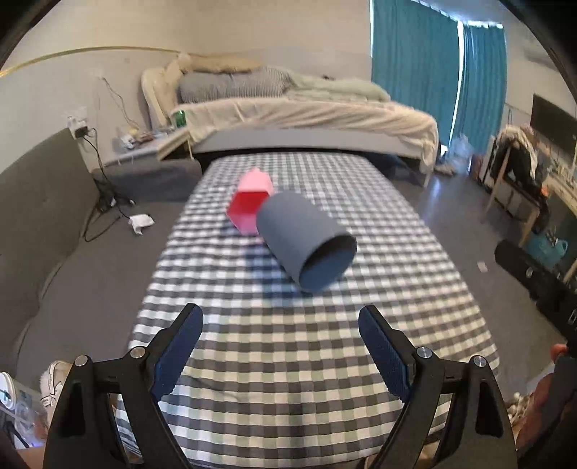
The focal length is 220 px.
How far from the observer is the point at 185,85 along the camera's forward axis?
126.7 cm

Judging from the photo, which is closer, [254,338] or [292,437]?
[292,437]

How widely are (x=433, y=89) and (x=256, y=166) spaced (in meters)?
3.503

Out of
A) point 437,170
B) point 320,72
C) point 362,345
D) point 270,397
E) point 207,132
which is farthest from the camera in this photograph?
point 320,72

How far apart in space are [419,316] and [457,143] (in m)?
2.917

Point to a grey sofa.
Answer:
(40, 223)

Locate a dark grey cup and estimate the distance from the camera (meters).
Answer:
(303, 237), 0.193 meters

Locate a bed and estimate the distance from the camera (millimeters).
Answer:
[289,115], 1280 millimeters

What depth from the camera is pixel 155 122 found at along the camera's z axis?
3.997 ft

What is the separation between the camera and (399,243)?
0.279 m

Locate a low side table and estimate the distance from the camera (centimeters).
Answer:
(152, 144), 94.0 centimeters

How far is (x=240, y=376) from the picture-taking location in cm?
15.9

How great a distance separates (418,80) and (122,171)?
11.698 ft

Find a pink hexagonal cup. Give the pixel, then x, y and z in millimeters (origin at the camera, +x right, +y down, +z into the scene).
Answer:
(251, 203), at (-37, -55, 274)

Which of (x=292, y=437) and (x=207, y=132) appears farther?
(x=207, y=132)

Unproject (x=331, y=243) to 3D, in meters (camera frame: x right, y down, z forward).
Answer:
(0.056, -0.004, 0.241)

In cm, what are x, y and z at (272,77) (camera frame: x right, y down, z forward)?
(-6.2, -125.1, 129.2)

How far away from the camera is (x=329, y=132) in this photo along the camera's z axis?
4.334 ft

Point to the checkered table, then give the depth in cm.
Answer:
(289, 361), 17.1 cm

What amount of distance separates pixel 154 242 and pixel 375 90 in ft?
6.945

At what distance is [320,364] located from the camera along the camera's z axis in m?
0.167

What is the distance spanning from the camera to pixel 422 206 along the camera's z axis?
4.360 feet

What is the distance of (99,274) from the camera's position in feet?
1.638
